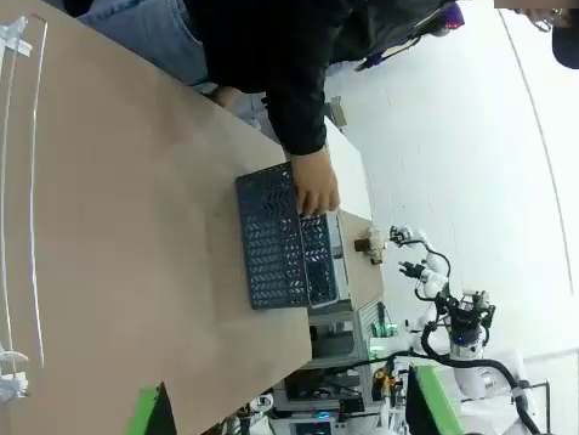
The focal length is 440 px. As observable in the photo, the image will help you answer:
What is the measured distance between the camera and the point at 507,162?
13.579 feet

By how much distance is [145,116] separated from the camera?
0.633 meters

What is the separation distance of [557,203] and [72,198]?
178.93 inches

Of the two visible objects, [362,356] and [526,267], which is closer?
[362,356]

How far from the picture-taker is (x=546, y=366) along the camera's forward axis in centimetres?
376.7

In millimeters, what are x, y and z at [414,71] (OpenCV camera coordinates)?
(1384, -1649, 4597)

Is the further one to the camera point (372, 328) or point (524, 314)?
point (524, 314)

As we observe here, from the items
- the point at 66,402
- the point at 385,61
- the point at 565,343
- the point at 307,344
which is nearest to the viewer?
the point at 66,402

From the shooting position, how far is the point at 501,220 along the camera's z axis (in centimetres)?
412.1

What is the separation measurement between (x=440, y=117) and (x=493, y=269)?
1.684 metres

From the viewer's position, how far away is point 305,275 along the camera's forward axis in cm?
83.9

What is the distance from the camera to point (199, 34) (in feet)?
2.351

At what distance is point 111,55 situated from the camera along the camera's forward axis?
0.572 meters

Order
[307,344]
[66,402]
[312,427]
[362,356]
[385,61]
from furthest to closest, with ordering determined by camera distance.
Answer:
1. [385,61]
2. [312,427]
3. [362,356]
4. [307,344]
5. [66,402]

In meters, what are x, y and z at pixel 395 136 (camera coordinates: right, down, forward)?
(1.141, -0.889, 4.628)

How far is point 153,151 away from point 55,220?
0.232m

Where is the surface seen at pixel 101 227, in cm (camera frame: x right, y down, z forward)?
(-23.0, 0.9, 50.5)

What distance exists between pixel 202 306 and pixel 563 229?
4.298 metres

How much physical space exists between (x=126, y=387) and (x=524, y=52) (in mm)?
5023

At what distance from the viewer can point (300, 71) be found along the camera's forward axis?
0.656 m

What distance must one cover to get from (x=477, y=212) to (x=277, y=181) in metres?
3.871

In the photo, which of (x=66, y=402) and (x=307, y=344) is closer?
(x=66, y=402)

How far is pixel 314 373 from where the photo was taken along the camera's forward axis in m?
2.828
